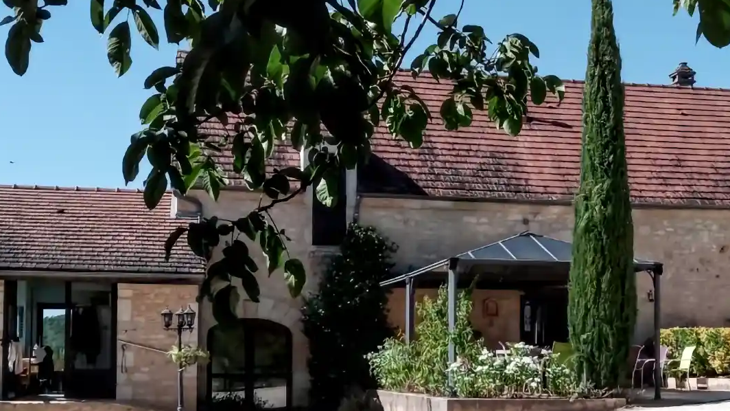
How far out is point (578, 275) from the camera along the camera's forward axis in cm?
1581

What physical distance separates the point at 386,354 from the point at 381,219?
4.03 meters

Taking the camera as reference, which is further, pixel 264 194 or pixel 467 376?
pixel 467 376

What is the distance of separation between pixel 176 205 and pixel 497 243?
5889mm

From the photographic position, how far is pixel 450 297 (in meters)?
14.8

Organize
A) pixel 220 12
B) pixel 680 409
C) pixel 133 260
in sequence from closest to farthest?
pixel 220 12
pixel 680 409
pixel 133 260

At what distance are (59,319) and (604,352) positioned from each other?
1020 centimetres

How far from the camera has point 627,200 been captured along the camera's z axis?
1604 centimetres

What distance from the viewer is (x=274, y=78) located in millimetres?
3195

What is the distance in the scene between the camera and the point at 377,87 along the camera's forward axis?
4430mm

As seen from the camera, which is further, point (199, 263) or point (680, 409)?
point (199, 263)

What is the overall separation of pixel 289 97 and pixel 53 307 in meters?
18.7

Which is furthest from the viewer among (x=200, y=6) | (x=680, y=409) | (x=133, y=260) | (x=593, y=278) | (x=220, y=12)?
(x=133, y=260)

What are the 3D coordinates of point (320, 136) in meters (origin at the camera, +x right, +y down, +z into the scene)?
(-0.12, -0.19, 3.06)

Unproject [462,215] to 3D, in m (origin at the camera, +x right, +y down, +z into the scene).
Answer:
(1.77, 0.18, 20.05)

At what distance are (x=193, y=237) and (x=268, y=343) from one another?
16779 millimetres

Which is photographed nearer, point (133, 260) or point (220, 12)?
point (220, 12)

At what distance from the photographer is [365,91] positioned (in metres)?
2.58

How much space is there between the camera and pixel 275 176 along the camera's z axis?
11.0ft

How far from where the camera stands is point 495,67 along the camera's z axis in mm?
5269

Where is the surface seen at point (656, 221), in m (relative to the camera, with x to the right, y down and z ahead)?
(5.51, 0.30, 20.60)

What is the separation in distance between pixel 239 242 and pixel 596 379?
1261 cm

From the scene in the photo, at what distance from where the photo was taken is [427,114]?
4386 millimetres
